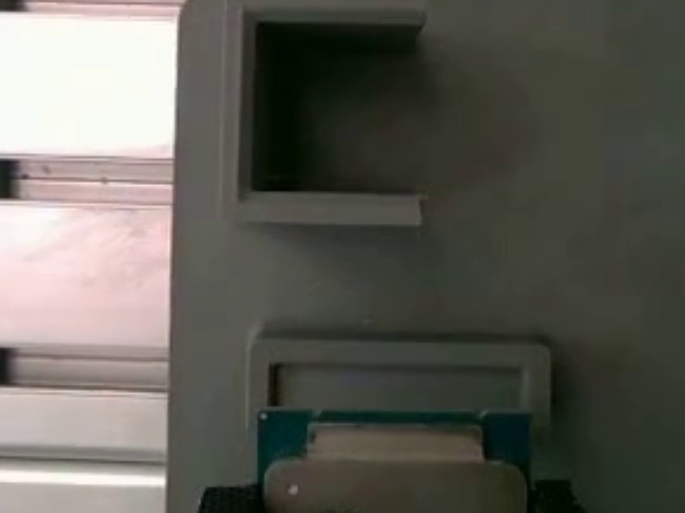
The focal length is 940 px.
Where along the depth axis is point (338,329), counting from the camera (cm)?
About 19.4 centimeters from the camera.
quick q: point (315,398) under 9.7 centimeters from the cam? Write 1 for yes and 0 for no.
0
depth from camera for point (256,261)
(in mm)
About 193 millimeters.
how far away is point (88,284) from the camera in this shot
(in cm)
20.1 centimeters or so.
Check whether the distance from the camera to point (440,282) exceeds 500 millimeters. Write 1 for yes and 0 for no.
0
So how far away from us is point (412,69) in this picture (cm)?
Maybe 19.0 centimeters.
